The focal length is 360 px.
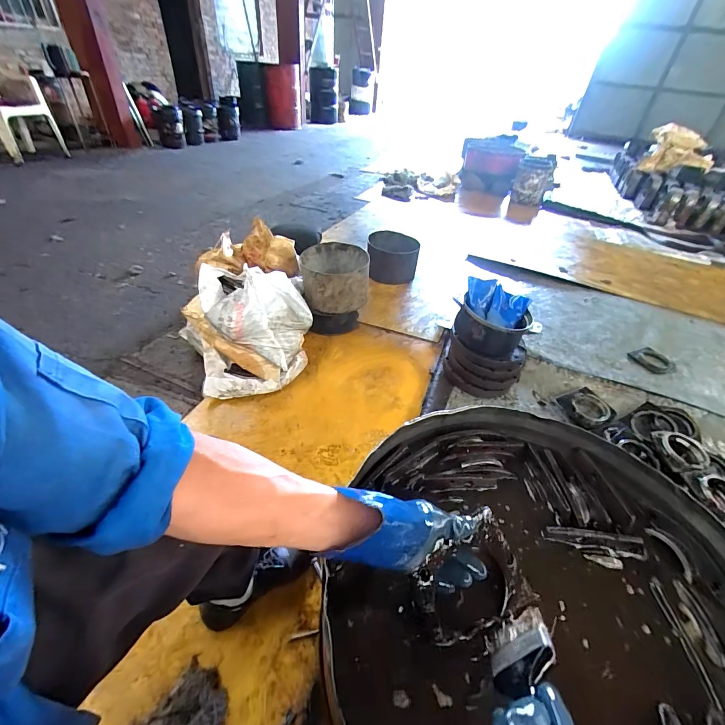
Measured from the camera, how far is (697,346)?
1.560 meters

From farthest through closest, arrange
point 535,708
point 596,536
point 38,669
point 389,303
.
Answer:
point 389,303, point 596,536, point 38,669, point 535,708

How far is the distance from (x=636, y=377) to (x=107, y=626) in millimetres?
1690

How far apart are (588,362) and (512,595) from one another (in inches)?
49.44

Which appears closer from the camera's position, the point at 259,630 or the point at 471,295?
the point at 259,630

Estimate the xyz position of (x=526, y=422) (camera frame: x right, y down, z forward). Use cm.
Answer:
(31.0, 11.3, 67.4)

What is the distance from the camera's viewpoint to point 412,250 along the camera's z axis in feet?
5.763

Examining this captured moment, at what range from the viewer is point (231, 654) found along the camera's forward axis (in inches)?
27.28

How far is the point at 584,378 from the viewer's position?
1.318 metres

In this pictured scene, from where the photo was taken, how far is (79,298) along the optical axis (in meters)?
1.488

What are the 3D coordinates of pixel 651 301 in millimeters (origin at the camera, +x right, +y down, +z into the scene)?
(1484, -311, 1829)

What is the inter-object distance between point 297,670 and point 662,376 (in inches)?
62.52

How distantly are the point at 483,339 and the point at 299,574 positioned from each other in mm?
830

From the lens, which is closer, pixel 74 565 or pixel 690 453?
pixel 74 565

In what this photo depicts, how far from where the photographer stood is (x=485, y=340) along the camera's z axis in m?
1.137

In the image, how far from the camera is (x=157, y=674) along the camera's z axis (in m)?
0.662

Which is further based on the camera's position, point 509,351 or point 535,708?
point 509,351

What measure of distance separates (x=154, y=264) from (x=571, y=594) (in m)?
1.999

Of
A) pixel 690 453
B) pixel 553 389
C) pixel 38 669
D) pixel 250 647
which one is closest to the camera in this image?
pixel 38 669

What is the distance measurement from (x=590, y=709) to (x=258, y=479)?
460 mm

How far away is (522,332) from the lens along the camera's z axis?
1.104m

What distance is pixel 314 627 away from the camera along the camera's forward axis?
2.450ft

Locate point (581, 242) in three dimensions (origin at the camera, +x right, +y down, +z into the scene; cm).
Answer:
(150.1, -82.2, 243.8)
